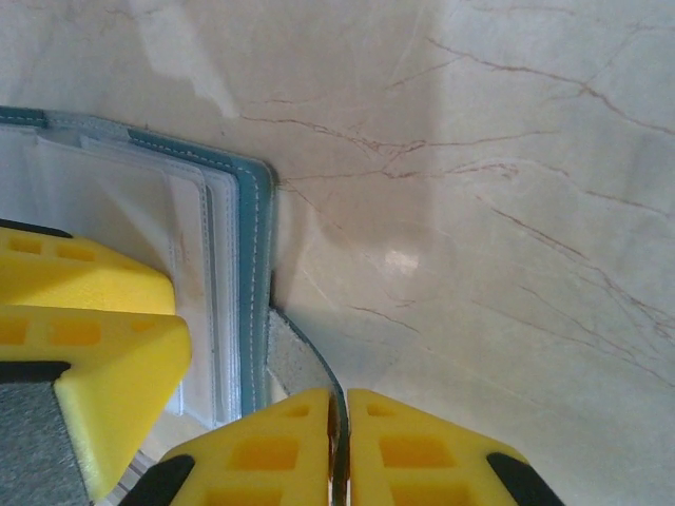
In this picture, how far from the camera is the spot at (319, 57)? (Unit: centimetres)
~8.8 centimetres

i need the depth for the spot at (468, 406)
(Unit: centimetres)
~9.6 centimetres

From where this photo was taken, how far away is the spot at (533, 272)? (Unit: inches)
~3.1 inches

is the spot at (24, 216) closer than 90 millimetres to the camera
no

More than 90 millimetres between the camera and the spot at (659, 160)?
no

